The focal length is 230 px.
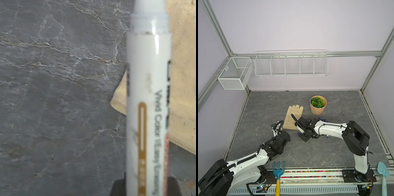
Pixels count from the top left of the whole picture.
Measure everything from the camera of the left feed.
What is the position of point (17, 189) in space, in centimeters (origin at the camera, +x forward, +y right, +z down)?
(16.9, -4.9, 5.3)

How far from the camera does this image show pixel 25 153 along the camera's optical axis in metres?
0.177

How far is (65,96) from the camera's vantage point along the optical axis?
195 mm

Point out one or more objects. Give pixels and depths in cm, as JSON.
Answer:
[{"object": "white pen", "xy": [148, 60], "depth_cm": 5.9}]

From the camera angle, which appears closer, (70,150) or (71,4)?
(70,150)

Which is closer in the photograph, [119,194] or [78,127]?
[119,194]

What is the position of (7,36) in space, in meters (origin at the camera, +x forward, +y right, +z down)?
(0.205, -0.074, -0.049)

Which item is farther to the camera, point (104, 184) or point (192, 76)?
point (192, 76)

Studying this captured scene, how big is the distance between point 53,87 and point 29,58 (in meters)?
0.032

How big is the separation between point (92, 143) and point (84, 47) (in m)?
0.081

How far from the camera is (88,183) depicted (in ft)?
0.578

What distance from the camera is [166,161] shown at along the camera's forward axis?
6.9cm

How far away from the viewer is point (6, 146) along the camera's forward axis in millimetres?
177

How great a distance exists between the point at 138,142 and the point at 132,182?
0.012 metres

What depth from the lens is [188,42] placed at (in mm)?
229

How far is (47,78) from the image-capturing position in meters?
0.198

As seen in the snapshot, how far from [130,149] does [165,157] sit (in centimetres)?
1.0

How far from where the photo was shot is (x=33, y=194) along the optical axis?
0.169 meters
